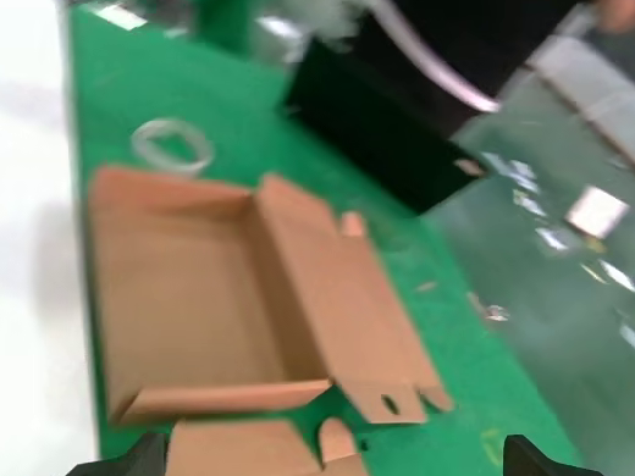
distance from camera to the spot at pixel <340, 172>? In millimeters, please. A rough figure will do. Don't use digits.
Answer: Eight hundred eighteen millimetres.
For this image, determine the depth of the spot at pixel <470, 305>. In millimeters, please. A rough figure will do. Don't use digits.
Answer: Seven hundred fifty-seven millimetres.
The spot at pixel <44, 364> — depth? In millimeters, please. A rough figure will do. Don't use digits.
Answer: Three hundred fifty millimetres.
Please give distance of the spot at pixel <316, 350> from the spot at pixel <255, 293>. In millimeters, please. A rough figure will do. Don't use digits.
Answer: One hundred eight millimetres.
